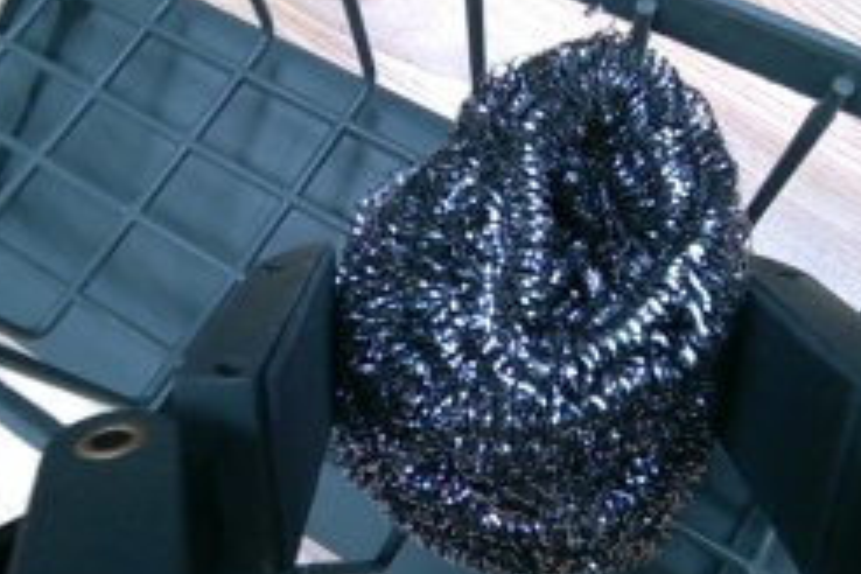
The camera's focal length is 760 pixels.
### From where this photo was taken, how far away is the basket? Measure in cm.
Roughly 19.2 centimeters.

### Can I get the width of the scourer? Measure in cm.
Roughly 4.5 centimeters.

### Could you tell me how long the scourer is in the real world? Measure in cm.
Roughly 6.5 centimeters.

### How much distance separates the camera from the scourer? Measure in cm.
Roughly 8.1 centimeters.

